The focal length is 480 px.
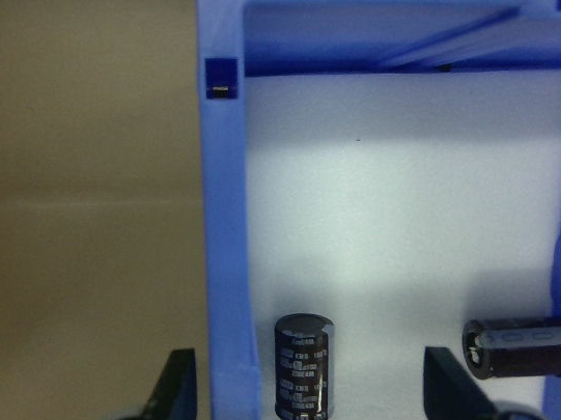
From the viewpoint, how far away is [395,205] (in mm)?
242

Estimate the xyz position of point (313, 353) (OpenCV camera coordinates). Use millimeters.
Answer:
(15, 67, 227)

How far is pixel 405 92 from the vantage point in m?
0.230

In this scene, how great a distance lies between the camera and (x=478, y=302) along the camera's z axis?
253 millimetres

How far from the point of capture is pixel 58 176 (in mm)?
230

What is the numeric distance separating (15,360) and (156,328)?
0.073 meters

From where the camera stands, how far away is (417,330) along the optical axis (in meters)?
0.252

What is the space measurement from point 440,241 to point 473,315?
4.5 centimetres

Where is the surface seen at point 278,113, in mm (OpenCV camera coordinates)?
(-1, -46, 225)

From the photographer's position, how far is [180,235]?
0.241 meters

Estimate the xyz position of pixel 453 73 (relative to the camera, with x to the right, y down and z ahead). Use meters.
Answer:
(0.084, -0.066, 0.230)

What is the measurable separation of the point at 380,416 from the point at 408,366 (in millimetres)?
31

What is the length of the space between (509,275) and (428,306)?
0.150 ft

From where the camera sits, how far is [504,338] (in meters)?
0.231

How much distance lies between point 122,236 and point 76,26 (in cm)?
10.2

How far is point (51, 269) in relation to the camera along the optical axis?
238mm

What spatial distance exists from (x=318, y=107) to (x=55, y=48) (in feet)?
0.414

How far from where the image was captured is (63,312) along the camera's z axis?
0.794 ft
